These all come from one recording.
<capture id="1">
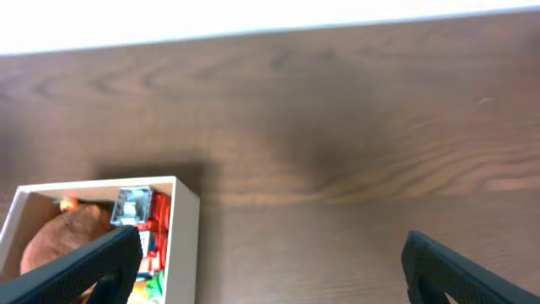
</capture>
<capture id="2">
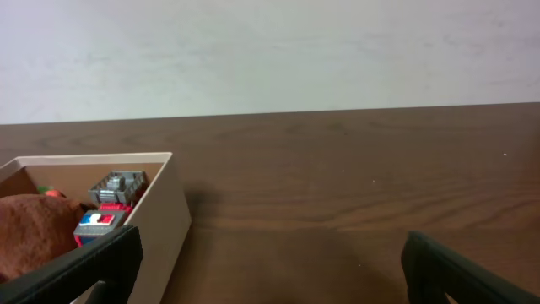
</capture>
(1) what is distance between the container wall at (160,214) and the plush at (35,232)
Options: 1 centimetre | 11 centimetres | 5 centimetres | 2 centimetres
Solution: 11 centimetres
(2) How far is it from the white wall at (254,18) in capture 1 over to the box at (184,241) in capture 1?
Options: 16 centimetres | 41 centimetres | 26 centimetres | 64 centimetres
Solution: 41 centimetres
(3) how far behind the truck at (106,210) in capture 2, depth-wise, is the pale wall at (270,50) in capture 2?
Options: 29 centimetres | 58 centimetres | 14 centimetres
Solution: 29 centimetres
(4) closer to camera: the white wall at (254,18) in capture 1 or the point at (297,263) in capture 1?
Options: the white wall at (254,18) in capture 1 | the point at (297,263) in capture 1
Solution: the point at (297,263) in capture 1
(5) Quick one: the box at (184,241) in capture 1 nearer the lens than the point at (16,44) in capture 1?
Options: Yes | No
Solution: Yes
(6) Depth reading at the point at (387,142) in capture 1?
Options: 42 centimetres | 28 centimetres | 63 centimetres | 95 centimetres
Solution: 42 centimetres
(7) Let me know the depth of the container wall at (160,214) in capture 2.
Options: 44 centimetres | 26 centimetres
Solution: 26 centimetres
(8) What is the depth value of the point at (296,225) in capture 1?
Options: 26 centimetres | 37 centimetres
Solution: 37 centimetres
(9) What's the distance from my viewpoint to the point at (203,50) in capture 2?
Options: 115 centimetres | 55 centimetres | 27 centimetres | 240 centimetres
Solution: 55 centimetres
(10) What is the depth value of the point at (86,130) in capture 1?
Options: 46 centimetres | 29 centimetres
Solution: 46 centimetres
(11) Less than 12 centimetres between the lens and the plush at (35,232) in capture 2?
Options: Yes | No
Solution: No
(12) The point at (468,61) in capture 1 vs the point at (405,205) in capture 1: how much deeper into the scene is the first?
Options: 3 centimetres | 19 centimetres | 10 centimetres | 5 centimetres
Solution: 10 centimetres
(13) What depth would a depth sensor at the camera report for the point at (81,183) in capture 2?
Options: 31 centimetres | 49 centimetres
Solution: 31 centimetres
